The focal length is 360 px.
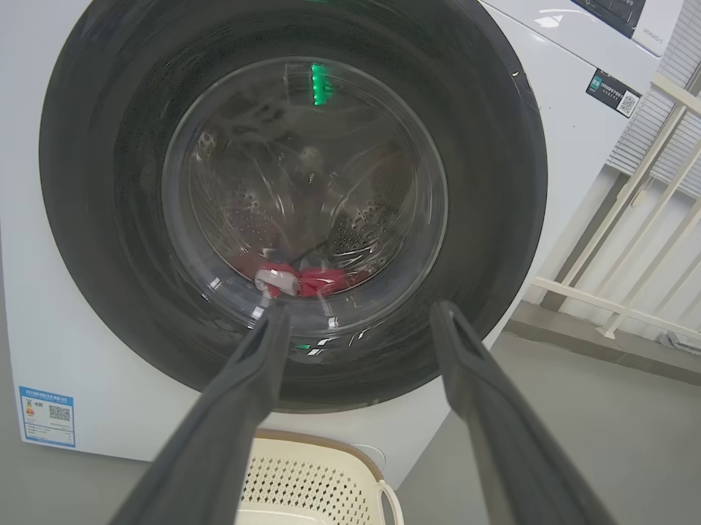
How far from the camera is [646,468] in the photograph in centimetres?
95.0

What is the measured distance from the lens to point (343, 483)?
53.8 centimetres

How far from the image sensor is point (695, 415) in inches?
51.99

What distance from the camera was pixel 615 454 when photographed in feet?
3.172

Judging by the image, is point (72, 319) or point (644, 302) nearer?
point (72, 319)

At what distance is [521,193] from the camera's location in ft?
1.145

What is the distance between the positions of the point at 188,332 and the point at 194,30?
0.970ft

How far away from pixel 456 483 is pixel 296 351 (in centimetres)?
53.7

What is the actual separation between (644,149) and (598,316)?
760 millimetres

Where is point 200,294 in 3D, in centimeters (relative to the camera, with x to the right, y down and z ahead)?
(-17.6, 3.9, 42.1)

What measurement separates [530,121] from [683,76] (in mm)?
1570

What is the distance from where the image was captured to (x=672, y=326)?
1561 mm

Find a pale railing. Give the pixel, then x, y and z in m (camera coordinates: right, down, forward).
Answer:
(696, 189), at (1.413, -0.301, 1.366)

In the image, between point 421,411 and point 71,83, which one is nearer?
point 71,83

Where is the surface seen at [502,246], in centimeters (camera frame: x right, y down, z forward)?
(16.2, -1.7, 37.3)

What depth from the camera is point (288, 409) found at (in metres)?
0.445

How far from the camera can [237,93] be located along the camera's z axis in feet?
1.162

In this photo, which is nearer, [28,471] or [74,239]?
[74,239]
